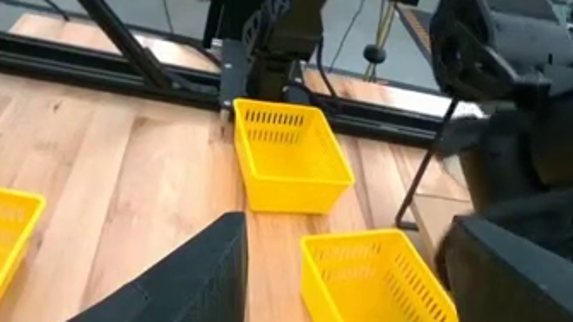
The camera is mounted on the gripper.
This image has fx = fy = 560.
depth to point (117, 281): 47.6 cm
nearest to cam (point (360, 214)|point (382, 113)): point (360, 214)
point (360, 214) / point (332, 218) distance: 3.6 cm
estimated 3D distance, point (9, 148) to point (254, 189): 25.6 cm
distant one of point (484, 21), point (254, 189): point (254, 189)
